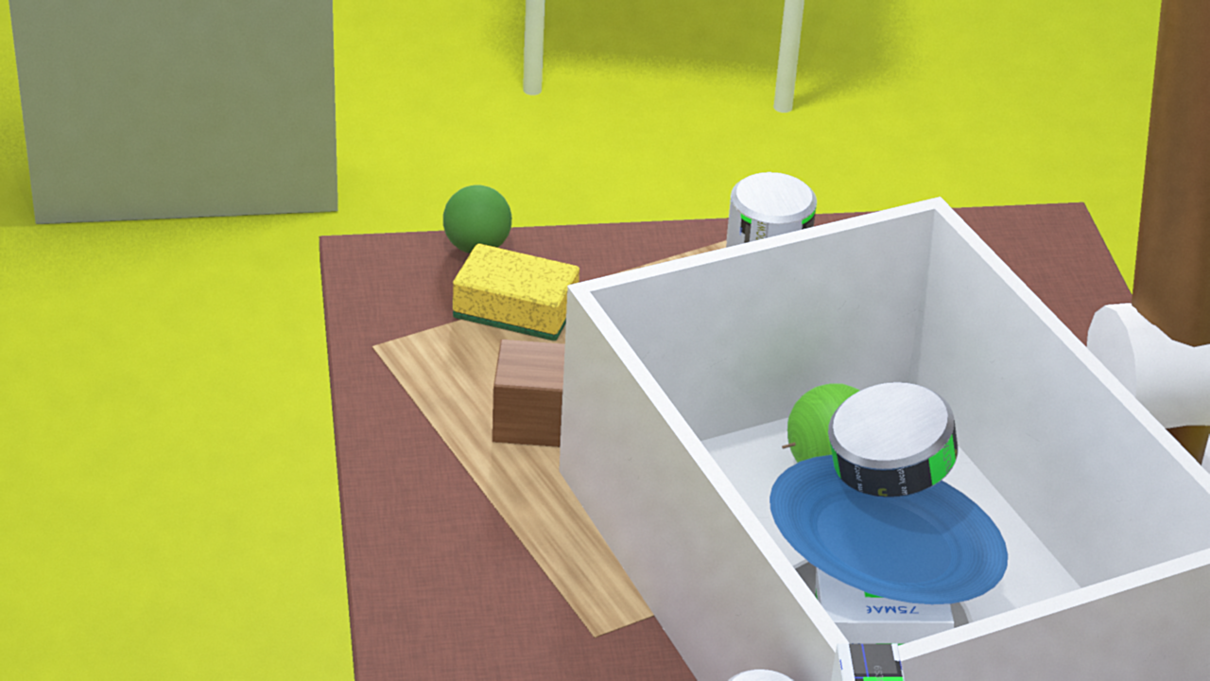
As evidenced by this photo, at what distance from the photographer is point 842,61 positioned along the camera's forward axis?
3.741 m

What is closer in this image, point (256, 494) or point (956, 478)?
point (956, 478)

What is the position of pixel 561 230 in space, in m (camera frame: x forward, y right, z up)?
(2.002, -0.037, 0.092)

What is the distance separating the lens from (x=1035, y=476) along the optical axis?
170.7 centimetres

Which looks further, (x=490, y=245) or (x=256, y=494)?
(x=256, y=494)

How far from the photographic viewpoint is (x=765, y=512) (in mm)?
1731

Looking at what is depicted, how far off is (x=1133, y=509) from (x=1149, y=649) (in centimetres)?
13.4

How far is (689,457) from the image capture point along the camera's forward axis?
1524 millimetres

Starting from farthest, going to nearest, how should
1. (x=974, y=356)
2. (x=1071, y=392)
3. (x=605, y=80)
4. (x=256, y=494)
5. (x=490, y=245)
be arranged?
(x=605, y=80) > (x=256, y=494) > (x=490, y=245) > (x=974, y=356) > (x=1071, y=392)

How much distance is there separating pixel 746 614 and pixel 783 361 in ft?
1.060

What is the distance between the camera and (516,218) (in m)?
3.364

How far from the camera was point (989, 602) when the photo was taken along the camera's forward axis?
166.9cm

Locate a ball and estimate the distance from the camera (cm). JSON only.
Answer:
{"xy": [476, 218], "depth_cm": 193.1}

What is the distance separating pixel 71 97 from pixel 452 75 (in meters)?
0.676

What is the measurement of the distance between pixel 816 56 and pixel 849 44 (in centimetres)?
6.7

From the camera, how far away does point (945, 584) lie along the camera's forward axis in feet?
5.101

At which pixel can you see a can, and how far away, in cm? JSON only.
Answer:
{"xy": [893, 440], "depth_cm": 160.0}

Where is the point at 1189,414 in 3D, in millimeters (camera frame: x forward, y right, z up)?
(1681, 410, -52)

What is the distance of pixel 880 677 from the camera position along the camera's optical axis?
1331mm
